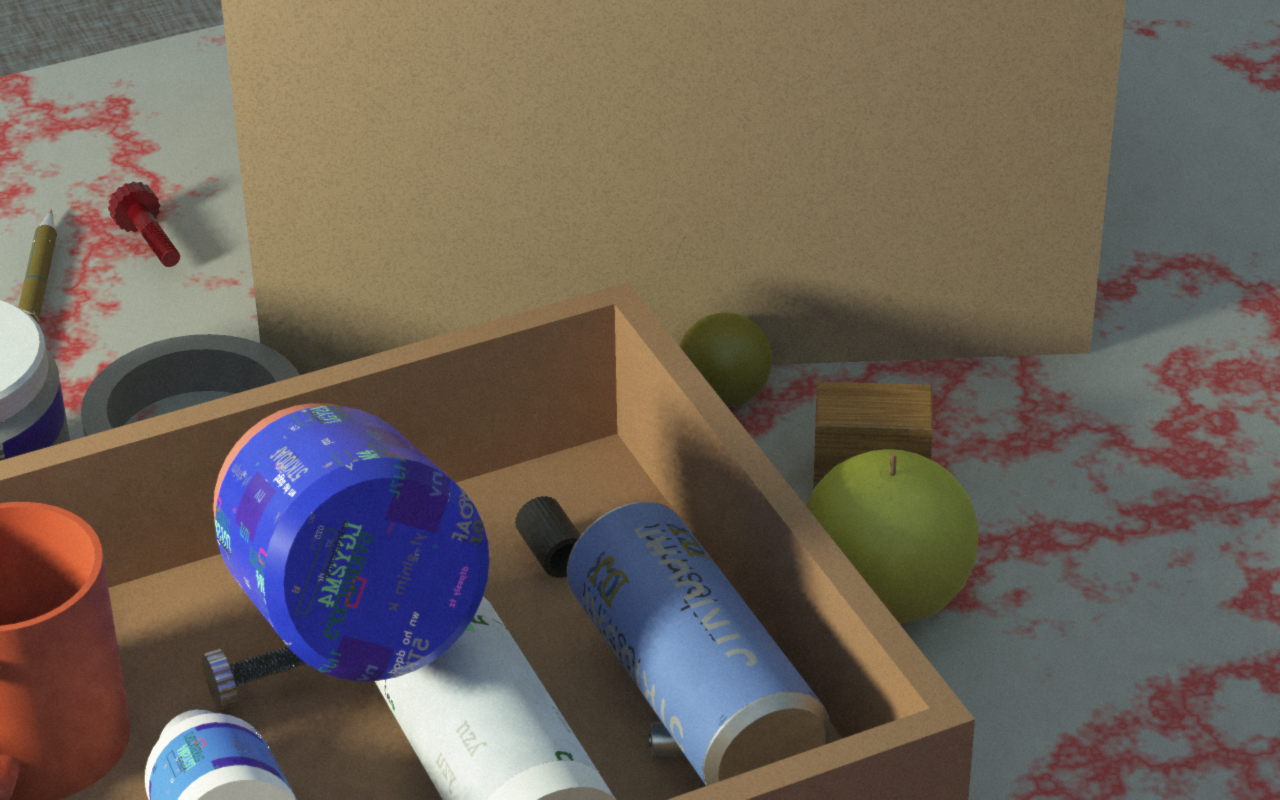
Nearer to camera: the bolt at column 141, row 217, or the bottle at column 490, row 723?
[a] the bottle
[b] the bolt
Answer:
[a]
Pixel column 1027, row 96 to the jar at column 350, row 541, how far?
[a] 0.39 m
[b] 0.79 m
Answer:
[a]
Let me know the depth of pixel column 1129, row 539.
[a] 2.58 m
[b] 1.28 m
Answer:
[b]
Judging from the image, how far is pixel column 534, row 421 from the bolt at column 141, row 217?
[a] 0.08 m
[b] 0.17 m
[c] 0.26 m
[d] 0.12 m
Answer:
[c]
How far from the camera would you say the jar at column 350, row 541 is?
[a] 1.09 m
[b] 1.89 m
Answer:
[a]
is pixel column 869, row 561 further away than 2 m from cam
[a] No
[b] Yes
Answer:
[a]
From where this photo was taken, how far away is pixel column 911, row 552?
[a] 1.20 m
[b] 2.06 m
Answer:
[a]
